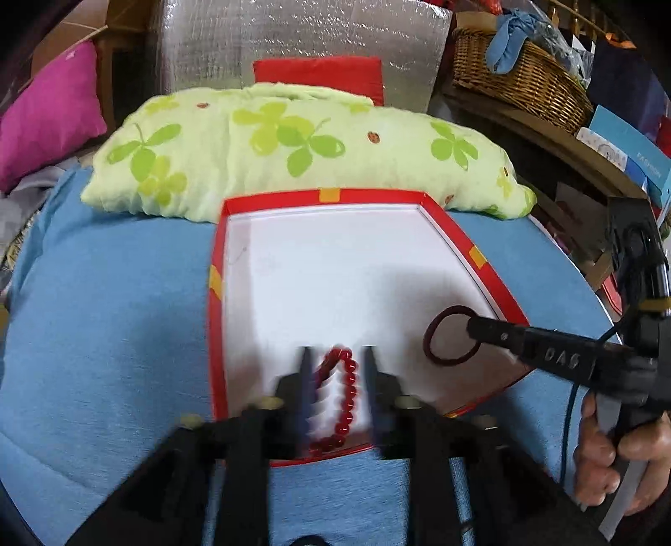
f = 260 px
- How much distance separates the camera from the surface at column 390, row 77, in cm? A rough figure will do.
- around 66 cm
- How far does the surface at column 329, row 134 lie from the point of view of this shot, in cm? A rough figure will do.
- around 29 cm
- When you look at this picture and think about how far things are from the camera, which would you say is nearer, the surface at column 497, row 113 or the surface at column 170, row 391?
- the surface at column 170, row 391
